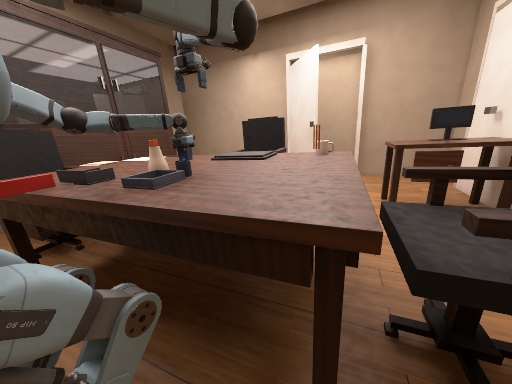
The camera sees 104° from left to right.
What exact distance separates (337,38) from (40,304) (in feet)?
14.479

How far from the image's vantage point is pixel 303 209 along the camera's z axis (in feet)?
1.595

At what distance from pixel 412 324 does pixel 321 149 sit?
1032 millimetres

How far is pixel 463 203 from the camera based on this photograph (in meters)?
2.260

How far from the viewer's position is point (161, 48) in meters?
4.181

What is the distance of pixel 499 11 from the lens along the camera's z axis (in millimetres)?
2143

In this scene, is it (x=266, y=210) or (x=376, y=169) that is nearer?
(x=266, y=210)

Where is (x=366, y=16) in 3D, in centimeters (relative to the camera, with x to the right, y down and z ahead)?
(172.4, -273.8, 310.7)

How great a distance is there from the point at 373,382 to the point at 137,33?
5376 millimetres

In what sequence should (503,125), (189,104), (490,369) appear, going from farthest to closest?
(189,104)
(503,125)
(490,369)

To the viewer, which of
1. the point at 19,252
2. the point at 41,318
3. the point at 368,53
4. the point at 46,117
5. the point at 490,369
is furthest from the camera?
the point at 368,53

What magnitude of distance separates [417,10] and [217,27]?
163.44 inches

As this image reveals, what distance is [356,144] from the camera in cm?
355.0

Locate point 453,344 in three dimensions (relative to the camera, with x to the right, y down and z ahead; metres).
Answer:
(0.747, 0.577, 0.753)

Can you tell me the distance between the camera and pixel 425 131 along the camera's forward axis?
3.246m

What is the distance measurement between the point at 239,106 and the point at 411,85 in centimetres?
304.3

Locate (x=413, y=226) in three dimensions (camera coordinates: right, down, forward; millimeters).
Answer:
(605, 133, 766)

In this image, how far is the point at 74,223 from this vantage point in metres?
0.824

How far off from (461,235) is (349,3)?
4.040 m

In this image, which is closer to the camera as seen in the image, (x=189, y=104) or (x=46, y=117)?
(x=46, y=117)

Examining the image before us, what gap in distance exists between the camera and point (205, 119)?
4700 mm

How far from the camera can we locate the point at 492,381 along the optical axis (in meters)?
0.735
